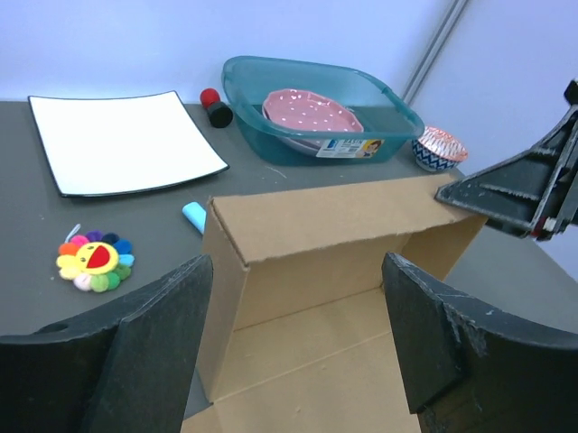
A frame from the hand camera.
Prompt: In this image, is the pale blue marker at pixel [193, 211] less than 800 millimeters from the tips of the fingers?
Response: yes

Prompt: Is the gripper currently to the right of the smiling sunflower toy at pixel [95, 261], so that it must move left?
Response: yes

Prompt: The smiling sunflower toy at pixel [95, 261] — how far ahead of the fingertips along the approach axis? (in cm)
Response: 11.2 centimeters

